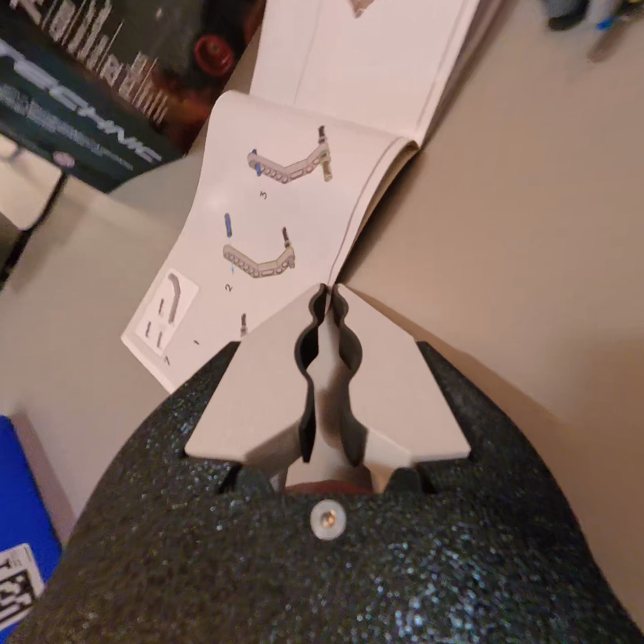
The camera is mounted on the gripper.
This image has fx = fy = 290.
<question>Which is nearest the camera out of the surface at (169,638) and the surface at (14,132)?</question>
<answer>The surface at (169,638).</answer>
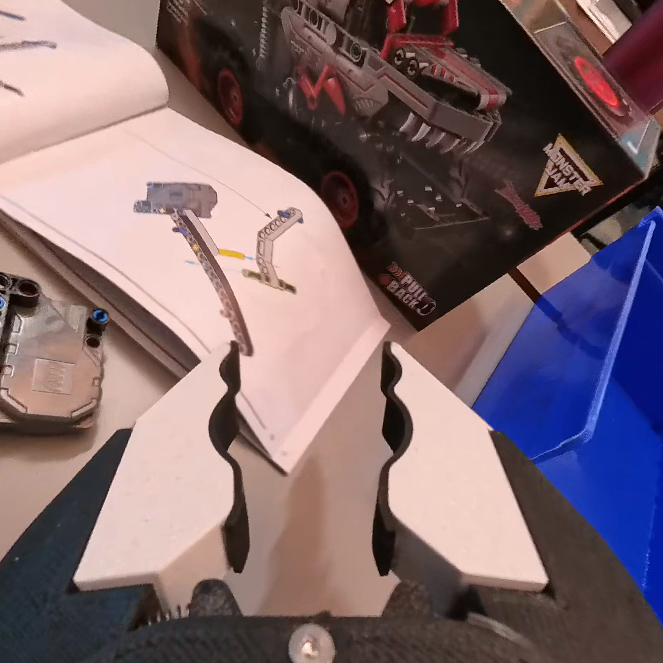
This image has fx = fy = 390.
<question>Which is nearest the camera out of the surface at (186,449) and the surface at (635,6)?</question>
<answer>The surface at (186,449).</answer>
